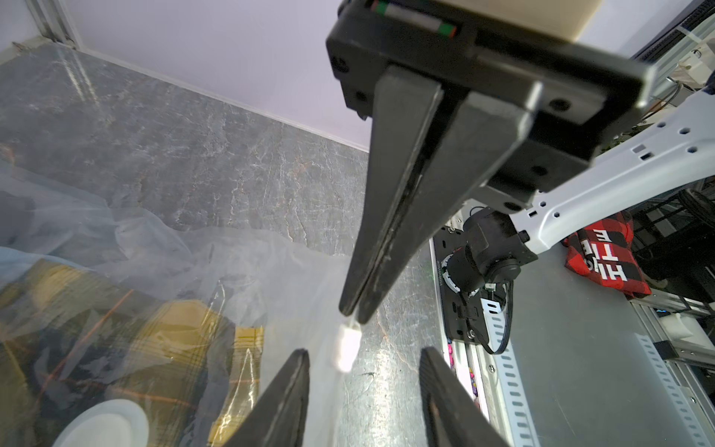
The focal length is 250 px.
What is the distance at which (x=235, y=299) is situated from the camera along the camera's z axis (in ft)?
0.991

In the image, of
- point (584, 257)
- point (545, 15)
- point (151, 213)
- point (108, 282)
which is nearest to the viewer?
point (545, 15)

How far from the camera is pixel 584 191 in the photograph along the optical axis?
267 millimetres

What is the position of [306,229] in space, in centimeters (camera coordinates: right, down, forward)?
(-8.2, 1.3, 39.1)

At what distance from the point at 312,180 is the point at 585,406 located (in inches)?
21.54

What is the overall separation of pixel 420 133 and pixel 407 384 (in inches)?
12.61

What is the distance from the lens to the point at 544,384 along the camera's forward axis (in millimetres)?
377

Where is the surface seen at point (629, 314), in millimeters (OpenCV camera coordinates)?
(580, 189, 535)

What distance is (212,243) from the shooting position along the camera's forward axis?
331 mm

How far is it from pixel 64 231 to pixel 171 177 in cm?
12.4

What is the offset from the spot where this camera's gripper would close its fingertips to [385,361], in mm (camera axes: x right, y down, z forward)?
(34, 118, 224)

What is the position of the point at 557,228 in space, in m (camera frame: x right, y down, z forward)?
(0.226, 0.009, 0.286)

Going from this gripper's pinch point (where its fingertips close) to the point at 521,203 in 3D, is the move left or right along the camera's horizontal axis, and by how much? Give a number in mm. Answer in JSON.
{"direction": "right", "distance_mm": 70}

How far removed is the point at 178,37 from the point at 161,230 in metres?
0.348

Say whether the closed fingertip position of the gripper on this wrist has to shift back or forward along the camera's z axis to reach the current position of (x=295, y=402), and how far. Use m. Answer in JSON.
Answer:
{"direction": "back", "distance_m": 0.021}

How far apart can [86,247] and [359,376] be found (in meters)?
0.340

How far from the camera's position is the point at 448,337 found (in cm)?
36.7

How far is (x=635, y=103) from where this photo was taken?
6.8cm

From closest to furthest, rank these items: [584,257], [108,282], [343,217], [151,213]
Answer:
[108,282] → [151,213] → [343,217] → [584,257]

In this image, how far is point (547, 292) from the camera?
49.0cm

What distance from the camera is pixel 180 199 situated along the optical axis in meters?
0.350

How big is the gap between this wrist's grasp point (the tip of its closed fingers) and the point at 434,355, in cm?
2.8

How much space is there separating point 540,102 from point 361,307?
87mm

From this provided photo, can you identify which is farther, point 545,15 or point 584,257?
point 584,257

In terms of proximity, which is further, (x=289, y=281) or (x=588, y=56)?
(x=289, y=281)

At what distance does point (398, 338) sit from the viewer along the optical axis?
34.2cm

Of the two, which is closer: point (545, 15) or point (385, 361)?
point (545, 15)
